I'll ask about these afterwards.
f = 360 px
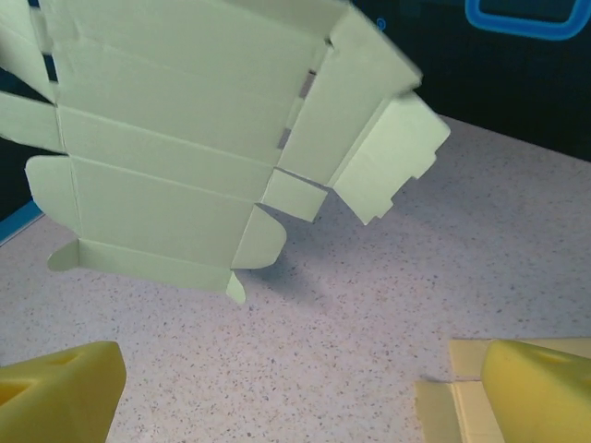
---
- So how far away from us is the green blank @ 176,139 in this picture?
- 248 mm
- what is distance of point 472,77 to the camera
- 496 mm
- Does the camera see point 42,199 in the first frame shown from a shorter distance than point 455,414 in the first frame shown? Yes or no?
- Yes
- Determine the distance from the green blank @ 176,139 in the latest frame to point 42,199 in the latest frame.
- 131 mm
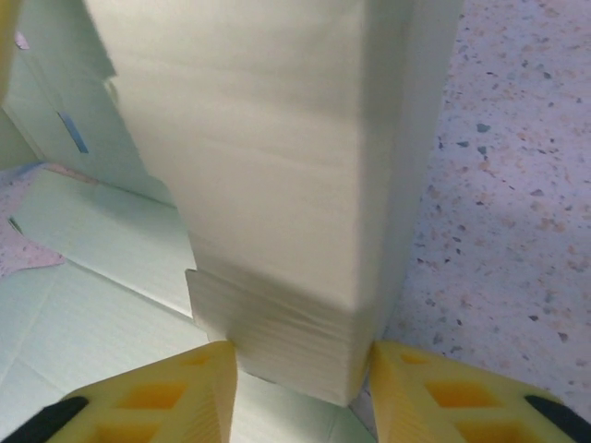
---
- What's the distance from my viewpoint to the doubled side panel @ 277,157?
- 57 mm
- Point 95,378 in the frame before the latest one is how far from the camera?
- 83 mm
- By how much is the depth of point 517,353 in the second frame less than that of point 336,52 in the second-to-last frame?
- 90 mm
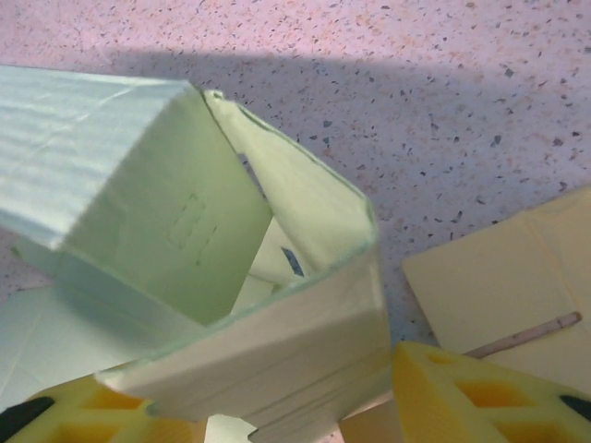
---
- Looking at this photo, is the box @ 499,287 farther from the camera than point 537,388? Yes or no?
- Yes
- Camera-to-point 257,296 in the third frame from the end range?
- 453 mm
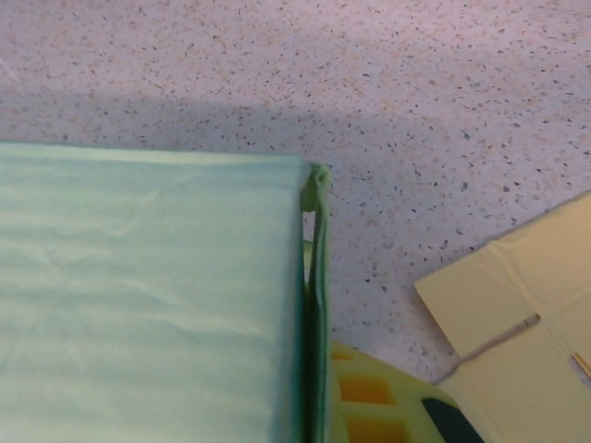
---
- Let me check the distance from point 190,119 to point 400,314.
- 166 mm
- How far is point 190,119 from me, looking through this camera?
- 224 mm
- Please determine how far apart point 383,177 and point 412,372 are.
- 97 mm
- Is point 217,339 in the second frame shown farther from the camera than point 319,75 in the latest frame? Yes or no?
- No
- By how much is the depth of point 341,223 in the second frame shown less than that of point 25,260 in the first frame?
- 534 mm
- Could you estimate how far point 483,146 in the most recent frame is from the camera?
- 195 mm
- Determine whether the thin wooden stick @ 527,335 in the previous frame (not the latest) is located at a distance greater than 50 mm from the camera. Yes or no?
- Yes
